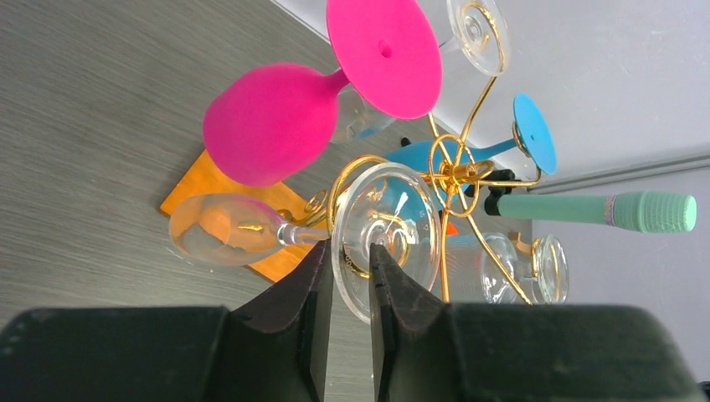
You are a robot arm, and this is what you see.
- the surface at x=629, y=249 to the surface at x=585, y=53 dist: 50.5 centimetres
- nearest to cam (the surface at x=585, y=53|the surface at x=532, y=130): the surface at x=532, y=130
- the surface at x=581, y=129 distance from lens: 76.6 centimetres
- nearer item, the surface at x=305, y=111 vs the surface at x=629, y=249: the surface at x=305, y=111
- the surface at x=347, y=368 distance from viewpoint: 54.1 centimetres
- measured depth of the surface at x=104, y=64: 40.0 centimetres
